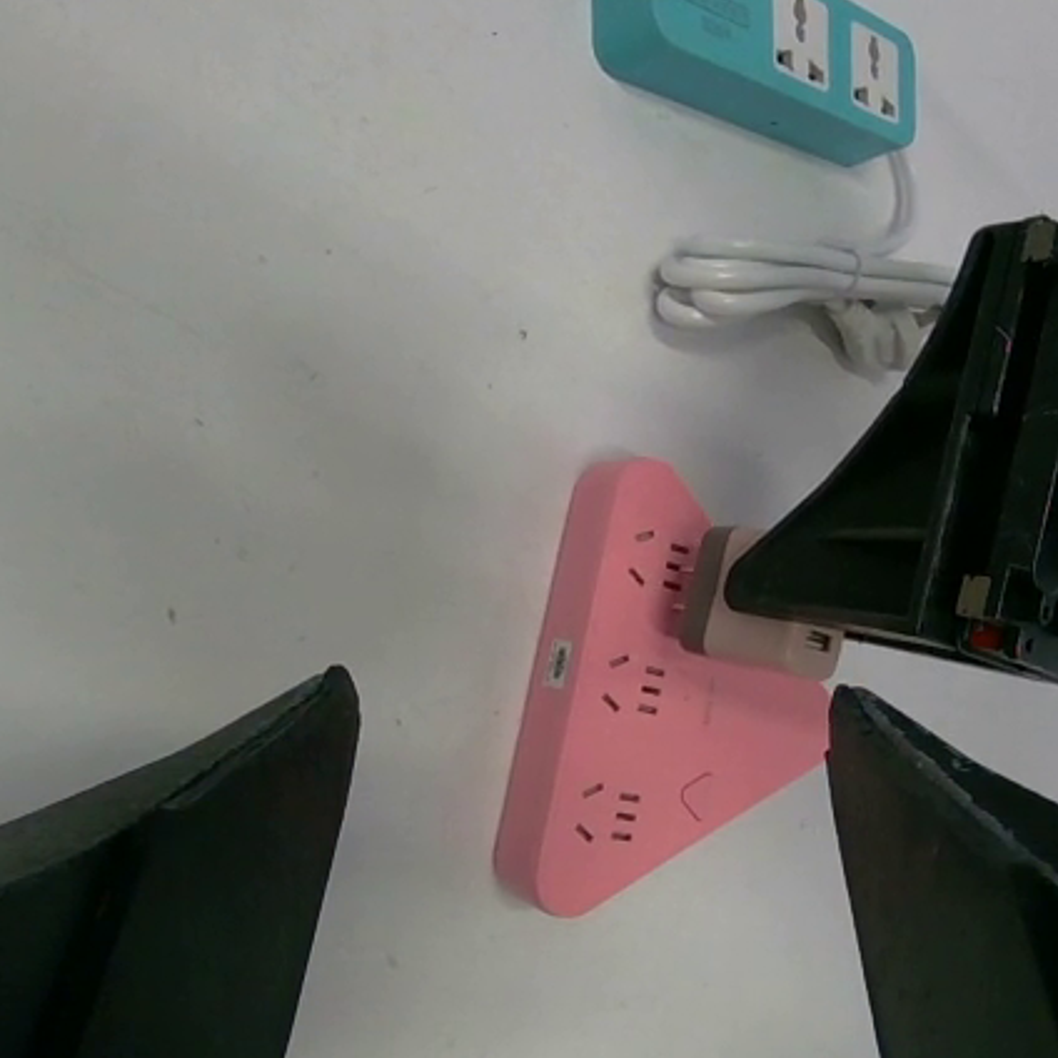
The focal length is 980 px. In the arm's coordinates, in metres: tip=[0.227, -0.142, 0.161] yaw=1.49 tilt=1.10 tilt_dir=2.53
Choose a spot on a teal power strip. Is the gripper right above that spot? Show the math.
Teal power strip: pixel (759, 51)
Spot straight below the gripper: (208, 648)
Offset right in the image ≈ 0.178 m
Offset up in the image ≈ 0.212 m
Image right, in the arm's axes = (cos(yaw), sin(yaw)) = (cos(1.49), sin(1.49)) = (0.081, 0.997)
Image up, in the arm's axes = (-sin(yaw), cos(yaw)) = (-0.997, 0.081)
Move = offset right × image right + offset up × image up = 0.178 × (0.081, 0.997) + 0.212 × (-0.997, 0.081) = (-0.197, 0.195) m
Target = tip + move = (0.227, -0.142) + (-0.197, 0.195) = (0.030, 0.053) m
Length of the move = √((-0.197)² + 0.195²) = 0.277 m
Lined up (within 0.02 m)? 0.277 ≥ 0.02, so no
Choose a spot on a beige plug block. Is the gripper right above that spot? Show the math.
Beige plug block: pixel (764, 640)
Spot straight below the gripper: (208, 648)
Offset right in the image ≈ 0.127 m
Offset up in the image ≈ 0.002 m
Image right, in the arm's axes = (cos(yaw), sin(yaw)) = (cos(1.49), sin(1.49)) = (0.081, 0.997)
Image up, in the arm's axes = (-sin(yaw), cos(yaw)) = (-0.997, 0.081)
Move = offset right × image right + offset up × image up = 0.127 × (0.081, 0.997) + 0.002 × (-0.997, 0.081) = (0.008, 0.127) m
Target = tip + move = (0.227, -0.142) + (0.008, 0.127) = (0.235, -0.015) m
Length of the move = √(0.008² + 0.127²) = 0.127 m
Lined up (within 0.02 m)? 0.127 ≥ 0.02, so no
